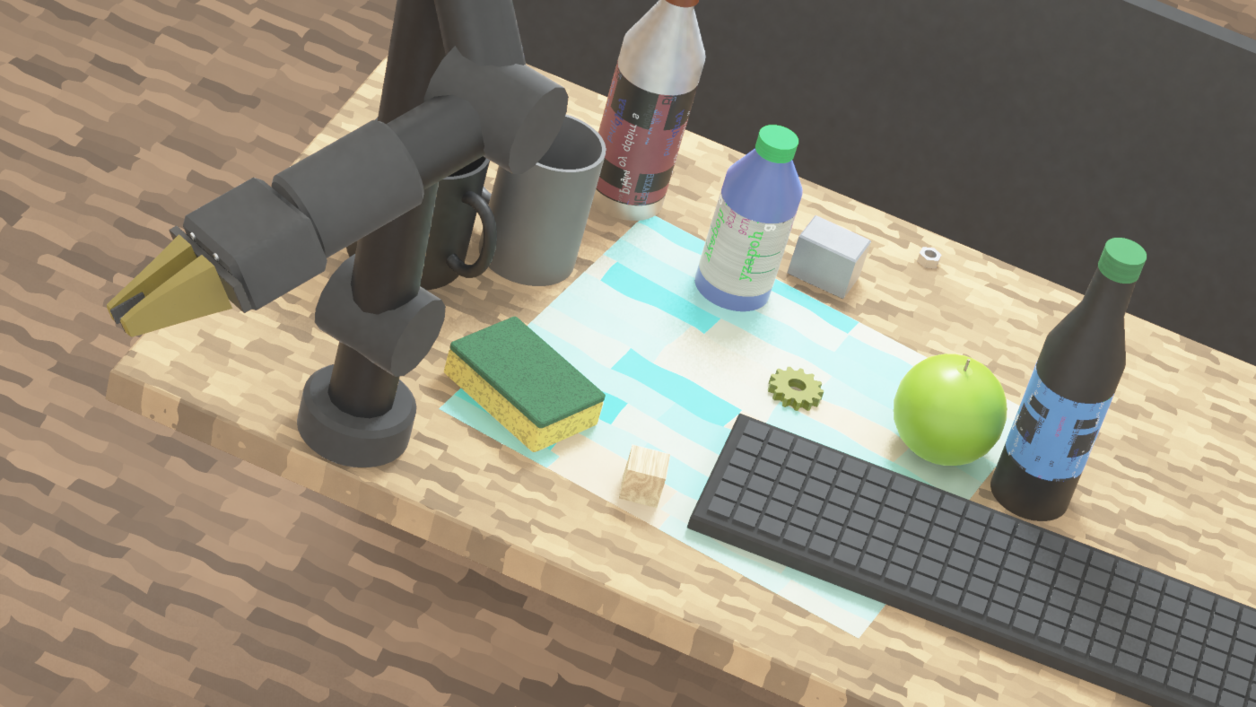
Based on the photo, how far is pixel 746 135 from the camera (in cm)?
309.3

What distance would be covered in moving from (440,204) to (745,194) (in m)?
0.233

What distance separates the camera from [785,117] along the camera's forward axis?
306.8 cm

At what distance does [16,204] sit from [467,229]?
3.963ft

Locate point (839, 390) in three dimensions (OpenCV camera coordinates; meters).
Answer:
(0.159, 0.028, 2.648)

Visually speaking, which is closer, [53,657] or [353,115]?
[353,115]

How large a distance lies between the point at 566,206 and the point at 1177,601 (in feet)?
1.746

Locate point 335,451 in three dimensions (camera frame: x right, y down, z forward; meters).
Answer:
(-0.202, 0.068, 2.447)

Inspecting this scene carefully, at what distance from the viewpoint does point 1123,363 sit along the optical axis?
2512mm

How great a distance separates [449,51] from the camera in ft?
7.092

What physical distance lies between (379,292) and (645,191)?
415 mm

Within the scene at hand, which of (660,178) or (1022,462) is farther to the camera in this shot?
(660,178)

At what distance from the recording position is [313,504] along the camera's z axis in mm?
3451

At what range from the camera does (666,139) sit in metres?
2.709

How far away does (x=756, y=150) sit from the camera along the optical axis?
8.630ft

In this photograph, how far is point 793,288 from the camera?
2734 mm

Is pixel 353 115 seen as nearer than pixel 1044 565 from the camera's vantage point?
No
